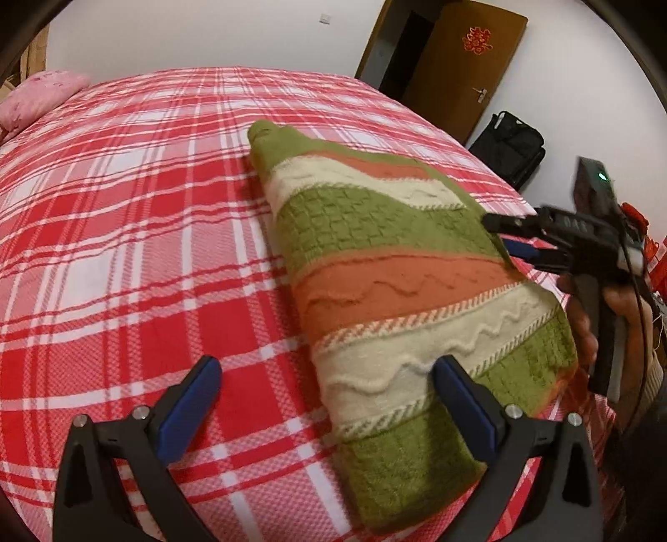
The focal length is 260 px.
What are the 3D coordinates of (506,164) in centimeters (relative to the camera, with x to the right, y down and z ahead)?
(139.7, -92.4, 144.2)

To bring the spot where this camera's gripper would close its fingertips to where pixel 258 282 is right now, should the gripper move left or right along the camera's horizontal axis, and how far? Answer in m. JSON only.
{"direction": "left", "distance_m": 0.042}

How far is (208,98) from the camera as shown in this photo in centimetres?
36.6

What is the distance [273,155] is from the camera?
171 mm

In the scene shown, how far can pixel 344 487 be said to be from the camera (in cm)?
9.4

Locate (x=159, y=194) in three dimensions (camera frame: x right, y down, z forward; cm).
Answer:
(-14.6, -7.9, 18.0)

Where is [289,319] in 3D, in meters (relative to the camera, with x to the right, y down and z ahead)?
(-0.021, 0.021, 0.147)

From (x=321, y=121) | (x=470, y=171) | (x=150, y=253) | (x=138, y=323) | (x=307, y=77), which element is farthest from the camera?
(x=307, y=77)

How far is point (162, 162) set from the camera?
0.21m

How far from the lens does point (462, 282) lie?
14.3 cm

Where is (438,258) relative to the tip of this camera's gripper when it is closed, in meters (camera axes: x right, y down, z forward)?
(0.069, -0.050, 0.015)

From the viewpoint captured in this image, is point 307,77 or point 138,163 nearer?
point 138,163

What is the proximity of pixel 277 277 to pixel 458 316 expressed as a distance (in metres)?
0.11

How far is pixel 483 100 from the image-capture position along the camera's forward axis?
57.70 inches

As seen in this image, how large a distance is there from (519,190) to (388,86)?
281.0cm

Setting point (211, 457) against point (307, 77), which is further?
point (307, 77)

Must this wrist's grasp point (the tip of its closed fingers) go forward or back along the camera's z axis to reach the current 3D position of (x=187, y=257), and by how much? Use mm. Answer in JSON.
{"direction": "forward", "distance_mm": 21}

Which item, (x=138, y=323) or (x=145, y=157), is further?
(x=145, y=157)

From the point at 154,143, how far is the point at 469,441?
1.284ft

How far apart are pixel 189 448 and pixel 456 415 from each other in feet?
0.39

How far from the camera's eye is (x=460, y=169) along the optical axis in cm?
44.6

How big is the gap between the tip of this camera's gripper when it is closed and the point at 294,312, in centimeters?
3.2

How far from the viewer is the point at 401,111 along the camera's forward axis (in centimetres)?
65.1

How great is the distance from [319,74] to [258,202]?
1.14m

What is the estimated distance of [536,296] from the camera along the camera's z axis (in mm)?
171

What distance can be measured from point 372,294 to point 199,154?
0.25m

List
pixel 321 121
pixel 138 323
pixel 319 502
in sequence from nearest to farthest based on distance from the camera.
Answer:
pixel 319 502 → pixel 138 323 → pixel 321 121
